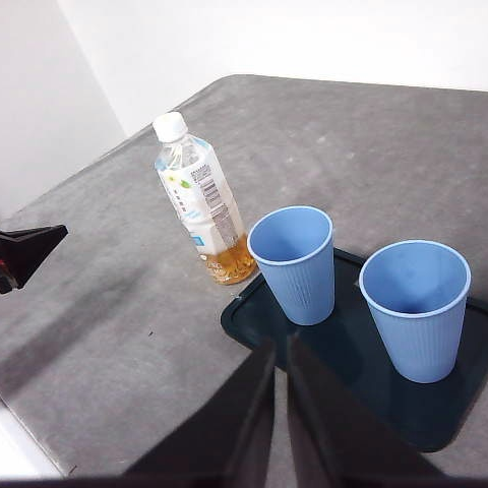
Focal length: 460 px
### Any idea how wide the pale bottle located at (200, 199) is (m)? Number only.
0.061

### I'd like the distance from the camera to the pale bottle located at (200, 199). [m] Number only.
0.467

